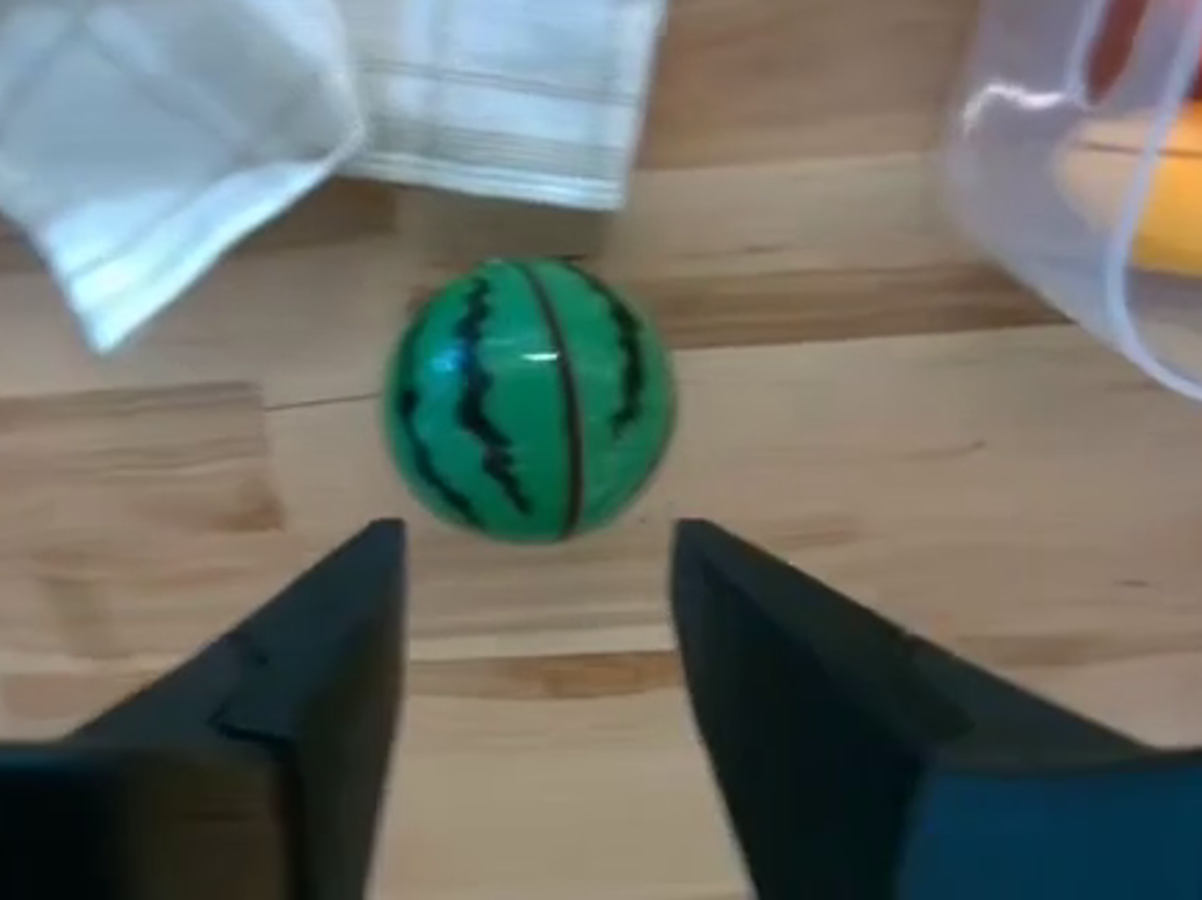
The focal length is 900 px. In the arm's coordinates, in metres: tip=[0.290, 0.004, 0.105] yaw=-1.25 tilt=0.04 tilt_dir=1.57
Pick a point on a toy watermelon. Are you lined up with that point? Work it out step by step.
Toy watermelon: at (527, 405)
Spot straight below the gripper: (541, 400)
Error right in the picture ≈ -0.003 m
Error up in the picture ≈ -0.001 m
Picture right, in the arm's axes = (cos(yaw), sin(yaw)) = (cos(-1.25), sin(-1.25)) = (0.315, -0.949)
Picture up, in the arm's axes = (-sin(yaw), cos(yaw)) = (0.949, 0.315)
Move = error right · picture right + error up · picture up = -0.003 · (0.315, -0.949) + (-0.001) · (0.949, 0.315) = (-0.002, 0.003) m
Target = tip + move = (0.290, 0.004) + (-0.002, 0.003) = (0.288, 0.007) m
Distance to move = √((-0.002)² + 0.003²) = 0.004 m
Lined up (within 0.02 m)? 0.004 < 0.02, so yes
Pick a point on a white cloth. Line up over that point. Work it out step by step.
White cloth: at (131, 59)
Spot straight below the gripper: (541, 400)
Error right in the picture ≈ -0.080 m
Error up in the picture ≈ 0.061 m
Picture right, in the arm's axes = (cos(yaw), sin(yaw)) = (cos(-1.25), sin(-1.25)) = (0.315, -0.949)
Picture up, in the arm's axes = (-sin(yaw), cos(yaw)) = (0.949, 0.315)
Move = error right · picture right + error up · picture up = -0.080 · (0.315, -0.949) + 0.061 · (0.949, 0.315) = (0.033, 0.095) m
Target = tip + move = (0.290, 0.004) + (0.033, 0.095) = (0.323, 0.099) m
Distance to move = √(0.033² + 0.095²) = 0.101 m
Lined up before moving (within 0.02 m)? 0.101 ≥ 0.02, so no
